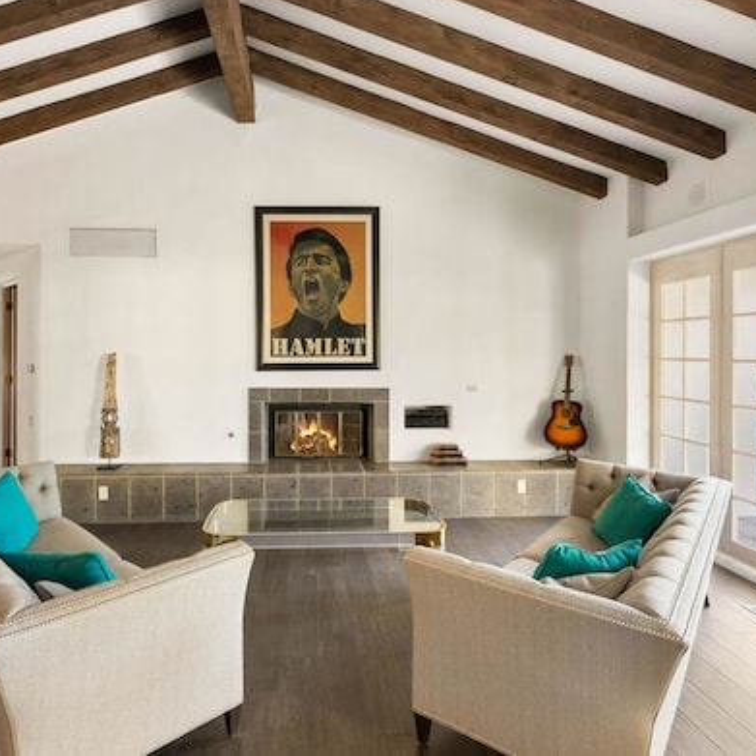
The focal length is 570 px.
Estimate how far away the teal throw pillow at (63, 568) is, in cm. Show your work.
Edge pixels: (0, 554), (116, 577)
Physical size: about 40.1 cm
Size in pixels = sqrt((116 - 0)^2 + (577 - 554)^2) = 118 px
Distance = focal length * physical size / size in pixels = 570 * 40.1 / 118 = 193.7 cm
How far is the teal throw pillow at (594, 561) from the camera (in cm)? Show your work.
Edge pixels: (538, 563), (639, 558)
Physical size: about 34.9 cm
Size in pixels = sqrt((639 - 538)^2 + (563 - 558)^2) = 101 px
Distance = focal length * physical size / size in pixels = 570 * 34.9 / 101 = 197.0 cm
